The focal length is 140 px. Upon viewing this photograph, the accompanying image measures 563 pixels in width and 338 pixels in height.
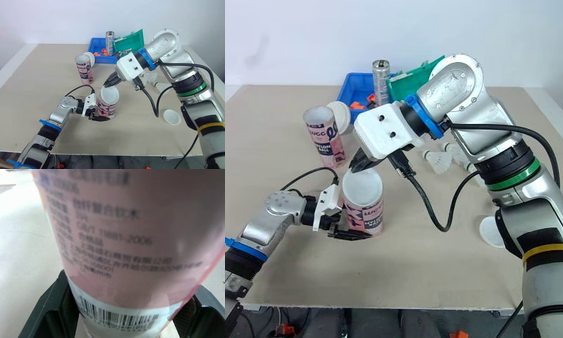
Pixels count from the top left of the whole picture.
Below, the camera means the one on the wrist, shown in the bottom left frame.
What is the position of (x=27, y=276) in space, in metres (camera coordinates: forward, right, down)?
(0.117, -0.073, 0.020)

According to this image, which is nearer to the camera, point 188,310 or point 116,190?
point 116,190

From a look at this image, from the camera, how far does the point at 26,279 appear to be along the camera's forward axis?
115 millimetres

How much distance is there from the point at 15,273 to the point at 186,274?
132 mm

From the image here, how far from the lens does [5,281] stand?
11.3 centimetres

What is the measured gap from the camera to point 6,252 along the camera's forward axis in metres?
0.136

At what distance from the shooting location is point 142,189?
34 mm

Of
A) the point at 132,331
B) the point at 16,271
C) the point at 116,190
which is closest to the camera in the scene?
the point at 116,190

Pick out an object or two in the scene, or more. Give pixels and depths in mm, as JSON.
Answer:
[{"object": "tube", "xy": [122, 239], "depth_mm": 40}]

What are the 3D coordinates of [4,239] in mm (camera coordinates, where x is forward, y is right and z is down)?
(150, -120, -16)

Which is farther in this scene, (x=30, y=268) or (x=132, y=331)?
(x=30, y=268)

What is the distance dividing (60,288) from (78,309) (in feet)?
0.051

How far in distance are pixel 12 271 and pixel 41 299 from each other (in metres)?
0.082

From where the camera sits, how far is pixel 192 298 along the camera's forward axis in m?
0.062

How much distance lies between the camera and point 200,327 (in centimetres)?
6.1

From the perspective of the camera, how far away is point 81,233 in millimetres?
43

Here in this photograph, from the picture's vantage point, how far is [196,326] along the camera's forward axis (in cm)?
6.2
